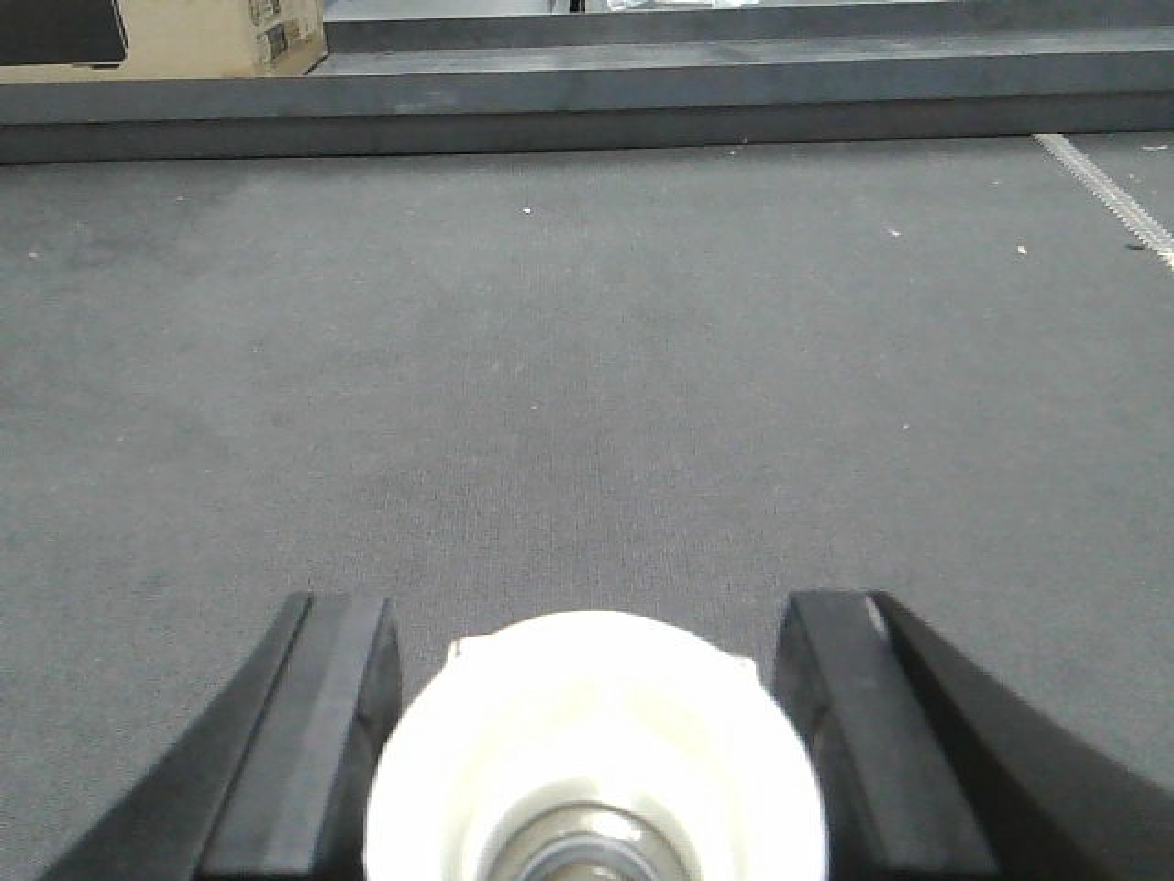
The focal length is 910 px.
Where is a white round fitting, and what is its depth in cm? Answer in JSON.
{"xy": [580, 744], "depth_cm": 10.2}
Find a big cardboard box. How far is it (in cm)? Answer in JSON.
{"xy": [112, 37], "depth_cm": 84.6}
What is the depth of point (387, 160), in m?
0.879
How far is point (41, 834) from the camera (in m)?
0.344
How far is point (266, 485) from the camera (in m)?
0.527
